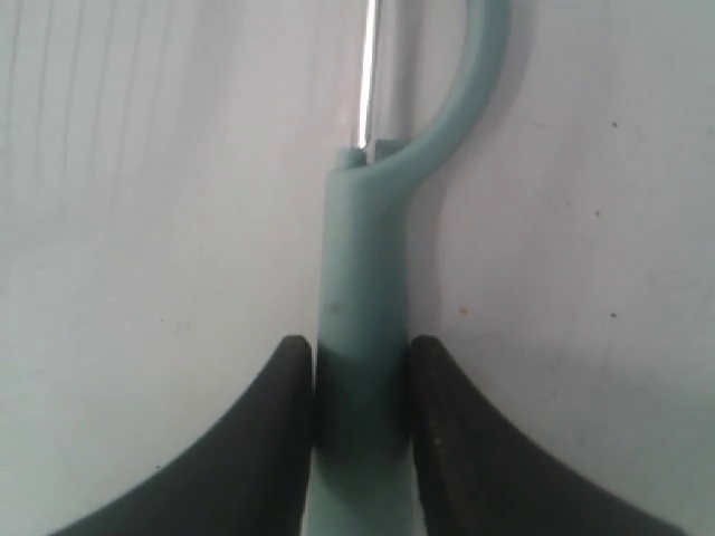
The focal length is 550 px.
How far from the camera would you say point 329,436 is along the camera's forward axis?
0.11 metres

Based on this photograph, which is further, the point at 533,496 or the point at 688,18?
the point at 688,18

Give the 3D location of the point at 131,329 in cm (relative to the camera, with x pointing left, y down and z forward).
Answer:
(5.2, 2.0, 12.8)

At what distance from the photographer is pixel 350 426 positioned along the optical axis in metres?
0.11

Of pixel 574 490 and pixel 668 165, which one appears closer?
pixel 574 490

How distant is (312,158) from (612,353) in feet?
0.26

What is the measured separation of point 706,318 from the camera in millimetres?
122

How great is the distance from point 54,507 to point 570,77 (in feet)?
0.51

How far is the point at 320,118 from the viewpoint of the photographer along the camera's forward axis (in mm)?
118

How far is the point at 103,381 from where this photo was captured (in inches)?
5.12

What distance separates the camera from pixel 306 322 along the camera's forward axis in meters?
0.13

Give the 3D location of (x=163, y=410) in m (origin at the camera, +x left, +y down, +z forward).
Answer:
(0.046, 0.039, 0.131)

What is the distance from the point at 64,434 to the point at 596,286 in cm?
12.8

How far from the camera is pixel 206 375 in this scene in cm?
12.9

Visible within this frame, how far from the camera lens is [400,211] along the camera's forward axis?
0.11 m

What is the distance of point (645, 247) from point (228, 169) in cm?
9.2

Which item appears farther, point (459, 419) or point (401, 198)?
point (401, 198)

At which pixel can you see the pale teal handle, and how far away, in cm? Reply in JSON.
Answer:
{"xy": [361, 335], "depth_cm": 11.0}
